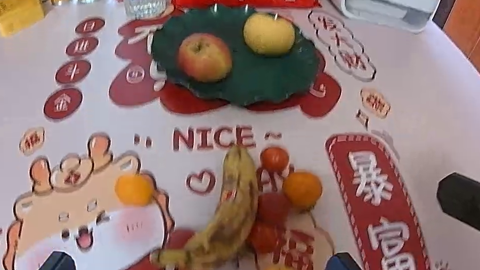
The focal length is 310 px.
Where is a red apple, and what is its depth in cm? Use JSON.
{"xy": [205, 57], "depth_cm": 34.6}
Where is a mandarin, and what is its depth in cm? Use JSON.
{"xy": [303, 188], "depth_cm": 27.8}
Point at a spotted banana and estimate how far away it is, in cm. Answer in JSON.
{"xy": [224, 213], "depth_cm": 24.7}
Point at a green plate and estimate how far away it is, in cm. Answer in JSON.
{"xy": [265, 79], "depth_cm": 39.8}
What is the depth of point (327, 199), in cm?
30.5
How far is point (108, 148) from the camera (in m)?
0.338
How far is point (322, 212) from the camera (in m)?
0.297
